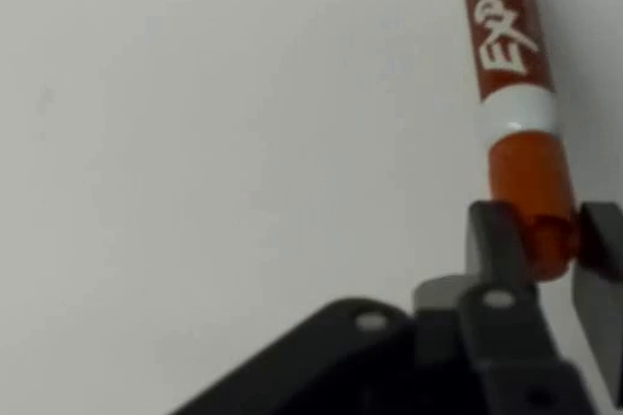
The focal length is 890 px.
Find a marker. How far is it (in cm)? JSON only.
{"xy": [518, 110], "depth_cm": 18.7}
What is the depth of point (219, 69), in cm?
25.5
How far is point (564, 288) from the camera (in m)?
0.25
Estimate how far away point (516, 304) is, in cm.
12.6
